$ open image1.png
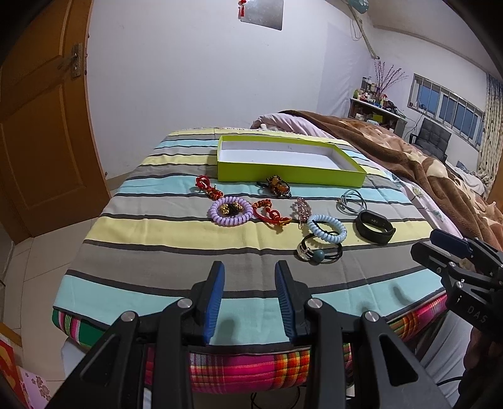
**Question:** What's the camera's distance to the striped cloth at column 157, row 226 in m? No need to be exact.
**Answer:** about 0.22 meters

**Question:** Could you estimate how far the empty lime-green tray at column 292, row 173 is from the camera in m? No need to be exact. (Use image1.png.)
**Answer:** about 0.30 meters

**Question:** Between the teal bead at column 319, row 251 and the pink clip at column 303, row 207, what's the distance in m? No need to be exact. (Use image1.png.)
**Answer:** about 0.09 meters

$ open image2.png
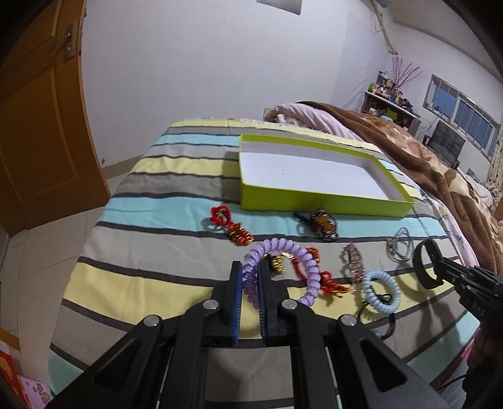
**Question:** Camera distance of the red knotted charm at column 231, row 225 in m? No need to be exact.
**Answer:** about 0.19 meters

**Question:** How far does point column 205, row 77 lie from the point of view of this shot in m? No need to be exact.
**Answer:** about 0.98 meters

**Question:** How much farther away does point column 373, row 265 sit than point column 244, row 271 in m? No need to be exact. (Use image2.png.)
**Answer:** about 0.06 meters

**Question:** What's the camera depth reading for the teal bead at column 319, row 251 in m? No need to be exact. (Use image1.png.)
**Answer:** about 0.19 meters

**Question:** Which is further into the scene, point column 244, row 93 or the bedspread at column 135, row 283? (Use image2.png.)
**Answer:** point column 244, row 93

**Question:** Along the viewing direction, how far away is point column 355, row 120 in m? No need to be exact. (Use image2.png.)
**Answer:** about 0.66 meters

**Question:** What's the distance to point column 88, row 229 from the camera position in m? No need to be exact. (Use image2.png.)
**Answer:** about 0.74 meters

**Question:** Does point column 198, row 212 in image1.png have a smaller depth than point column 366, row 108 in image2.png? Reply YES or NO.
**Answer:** YES

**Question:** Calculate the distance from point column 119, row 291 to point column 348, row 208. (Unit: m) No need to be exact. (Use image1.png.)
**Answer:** about 0.31 meters

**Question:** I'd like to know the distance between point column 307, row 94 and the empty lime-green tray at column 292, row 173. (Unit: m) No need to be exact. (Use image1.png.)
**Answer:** about 1.80 meters

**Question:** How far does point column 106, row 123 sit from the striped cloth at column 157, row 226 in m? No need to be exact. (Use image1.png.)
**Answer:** about 1.25 meters

